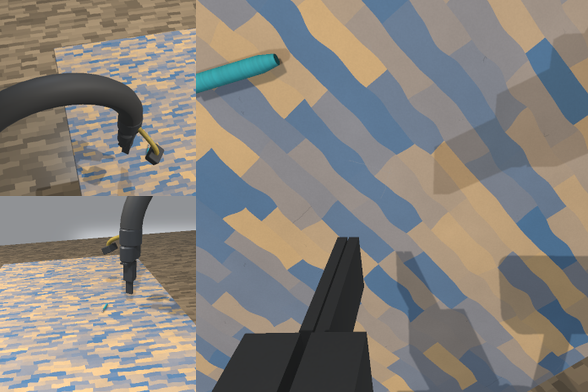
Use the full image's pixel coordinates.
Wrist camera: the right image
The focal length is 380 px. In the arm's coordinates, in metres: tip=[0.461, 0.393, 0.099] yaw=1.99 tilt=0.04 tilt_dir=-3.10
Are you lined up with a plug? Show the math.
Plug: pixel (219, 76)
Spot straight below the gripper: (368, 207)
Gap right in the picture ~ -0.054 m
Gap up in the picture ~ 0.063 m
Picture right, in the arm's axes = (cos(yaw), sin(yaw)) = (cos(1.99), sin(1.99)) = (-0.407, 0.913)
Picture up, in the arm's axes = (-sin(yaw), cos(yaw)) = (-0.913, -0.407)
Move = gap right * picture right + gap up * picture up = -0.054 * (-0.407, 0.913) + 0.063 * (-0.913, -0.407) = (-0.036, -0.075) m
Goal = tip + move = (0.461, 0.393) + (-0.036, -0.075) = (0.425, 0.318) m
Distance to move = sqrt((-0.036)**2 + (-0.075)**2) = 0.083 m
Lined up (within 0.02 m)? 0.083 >= 0.02, so no
